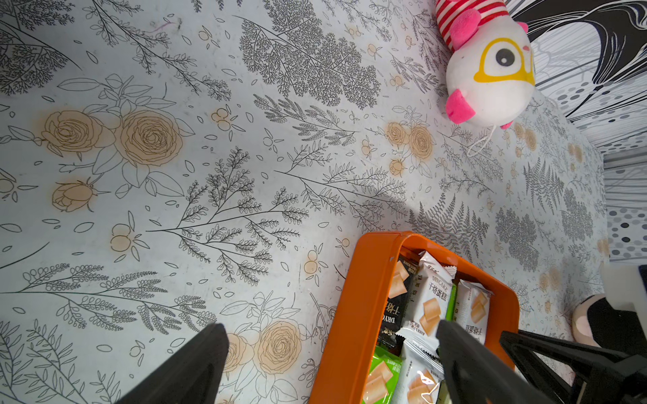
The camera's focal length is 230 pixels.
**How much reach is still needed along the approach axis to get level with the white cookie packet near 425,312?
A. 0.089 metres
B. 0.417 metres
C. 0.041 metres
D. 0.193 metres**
A.

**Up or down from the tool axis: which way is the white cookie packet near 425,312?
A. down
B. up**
A.

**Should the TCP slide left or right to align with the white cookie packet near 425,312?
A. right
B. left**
A.

